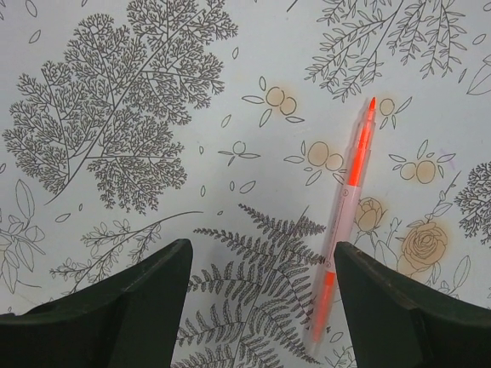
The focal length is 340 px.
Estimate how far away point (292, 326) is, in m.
0.20
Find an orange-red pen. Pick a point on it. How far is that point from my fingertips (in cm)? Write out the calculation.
Where the fingertips would meet: pixel (262, 248), depth ≈ 14.9 cm
Orange-red pen: pixel (349, 200), depth ≈ 17.4 cm
Forward = object depth - fingertip depth = 17.4 - 14.9 = 2.5 cm
Right of the fingertips ≈ 4.5 cm
Down from the fingertips ≈ -2.2 cm
Straight-line distance = √(forward² + right² + down²) = √(2.5² + 4.5² + (-2.2)²) = 5.6 cm
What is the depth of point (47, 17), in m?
0.15
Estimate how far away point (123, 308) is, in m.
0.08
